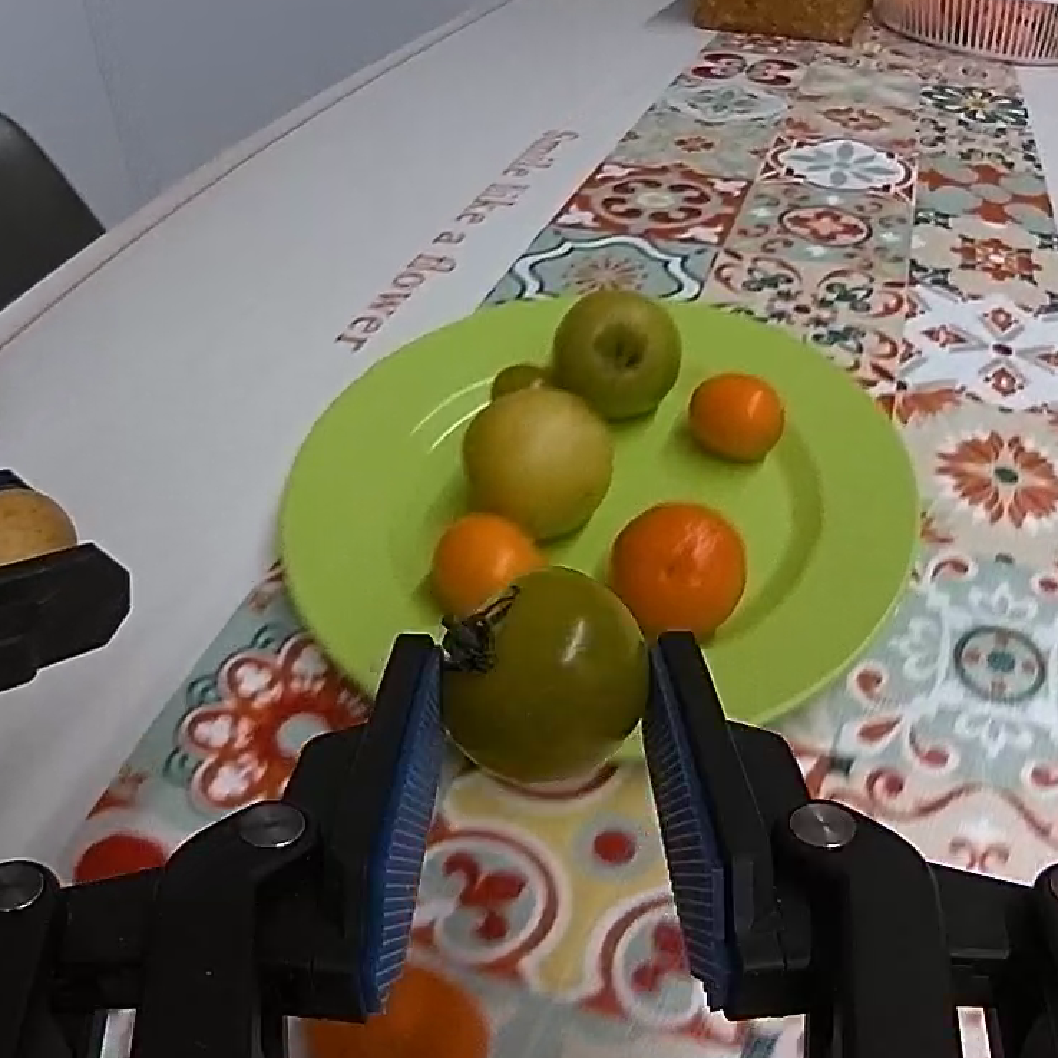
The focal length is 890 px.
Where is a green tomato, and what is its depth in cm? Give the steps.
Position in the image: (549, 693)
Opposite edges: (443, 675), (648, 675)
Size in pixels = 648 - 443 = 205 px
Physical size: about 2.6 cm
Distance = focal length * physical size / size in pixels = 890 * 2.6 / 205 = 11.3 cm
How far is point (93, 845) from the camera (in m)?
0.219
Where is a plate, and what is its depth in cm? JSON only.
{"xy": [847, 511], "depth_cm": 28.4}
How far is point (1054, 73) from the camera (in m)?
0.702
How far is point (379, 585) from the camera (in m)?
0.279
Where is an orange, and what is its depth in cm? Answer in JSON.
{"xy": [399, 1034], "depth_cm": 14.9}
